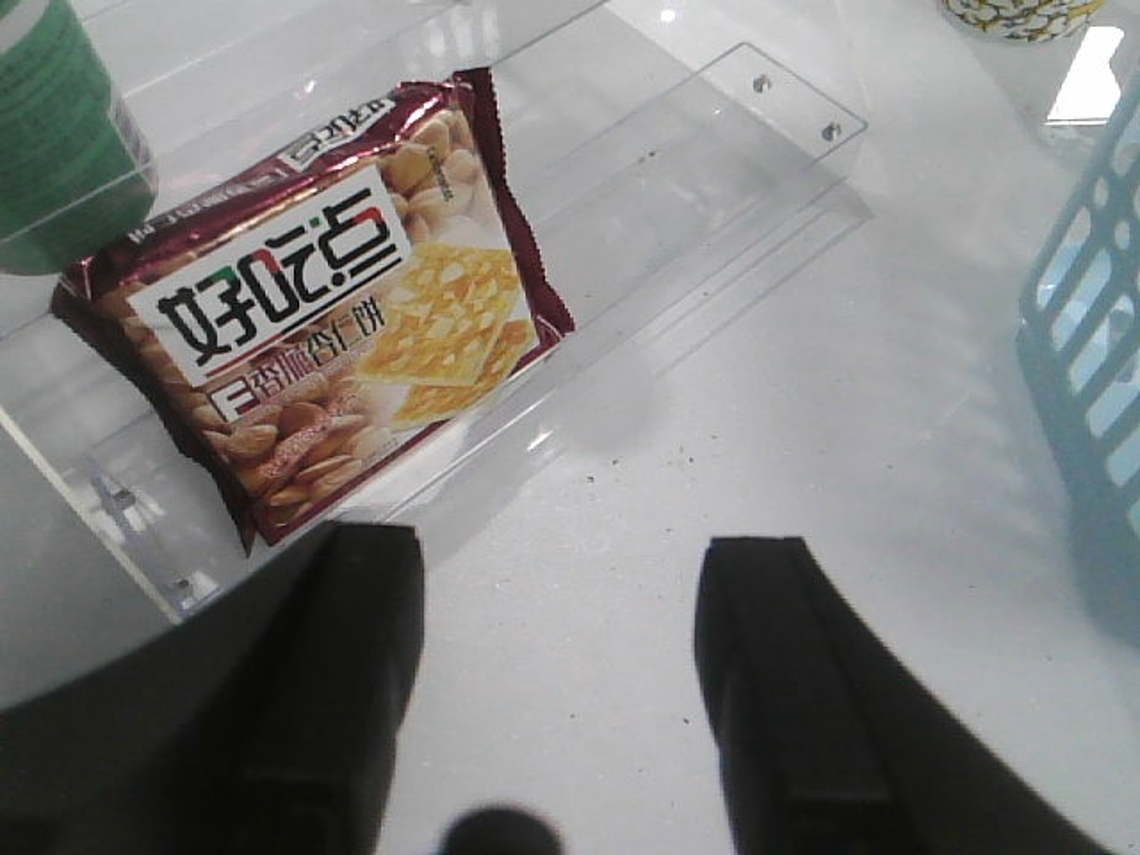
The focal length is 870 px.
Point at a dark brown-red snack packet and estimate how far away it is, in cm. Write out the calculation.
Pixel: (330, 303)
Edges: (159, 412), (515, 202)
Apparent size = √((515 - 159)² + (412 - 202)²) = 413 px
Real size ≈ 13.5 cm
Distance from the camera = focal length · real size / apparent size = 870 · 13.5 / 413 = 28.4 cm
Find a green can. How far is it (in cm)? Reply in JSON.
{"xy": [77, 182], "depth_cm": 25.3}
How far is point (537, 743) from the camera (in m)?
0.30
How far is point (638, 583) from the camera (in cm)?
32.4
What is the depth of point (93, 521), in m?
0.27
